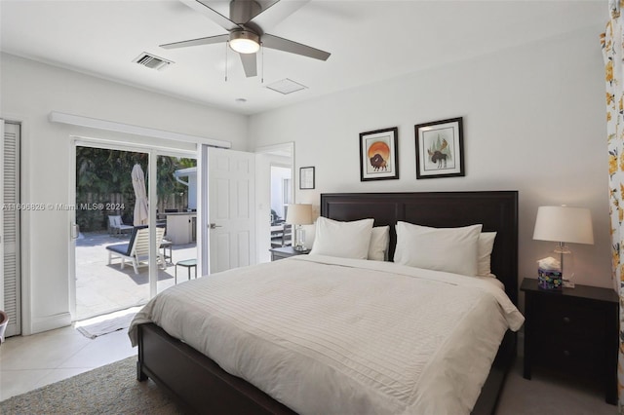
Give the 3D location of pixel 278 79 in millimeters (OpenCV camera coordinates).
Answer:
(-379, -1443, 3432)

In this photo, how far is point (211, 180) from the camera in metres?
4.22

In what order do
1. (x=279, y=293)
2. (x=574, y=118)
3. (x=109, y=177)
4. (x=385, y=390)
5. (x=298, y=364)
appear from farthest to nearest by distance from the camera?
(x=109, y=177)
(x=574, y=118)
(x=279, y=293)
(x=298, y=364)
(x=385, y=390)

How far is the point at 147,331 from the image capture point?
6.75ft

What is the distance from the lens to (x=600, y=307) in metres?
2.03

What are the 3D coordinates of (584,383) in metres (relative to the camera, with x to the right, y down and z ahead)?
(1.94, 1.25, 2.17)

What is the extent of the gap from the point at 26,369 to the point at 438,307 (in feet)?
10.1

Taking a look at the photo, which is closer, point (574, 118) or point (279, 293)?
point (279, 293)

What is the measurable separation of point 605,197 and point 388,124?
1969mm

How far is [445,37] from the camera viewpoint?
100.0 inches

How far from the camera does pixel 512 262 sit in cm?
256

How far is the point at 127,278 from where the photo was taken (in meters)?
3.88

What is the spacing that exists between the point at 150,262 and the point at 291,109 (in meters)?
2.80

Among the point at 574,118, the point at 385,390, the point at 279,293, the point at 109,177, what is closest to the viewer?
the point at 385,390

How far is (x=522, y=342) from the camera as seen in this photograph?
269cm

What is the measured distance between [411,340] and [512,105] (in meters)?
2.42

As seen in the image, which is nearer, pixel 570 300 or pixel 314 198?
pixel 570 300

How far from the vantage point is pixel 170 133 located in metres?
3.90

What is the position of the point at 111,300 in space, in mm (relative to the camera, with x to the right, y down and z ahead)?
(-2415, 1122, 3674)

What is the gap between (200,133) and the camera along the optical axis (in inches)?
168

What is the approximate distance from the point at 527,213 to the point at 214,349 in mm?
2667

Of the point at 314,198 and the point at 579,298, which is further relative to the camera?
the point at 314,198

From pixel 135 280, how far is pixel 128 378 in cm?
194
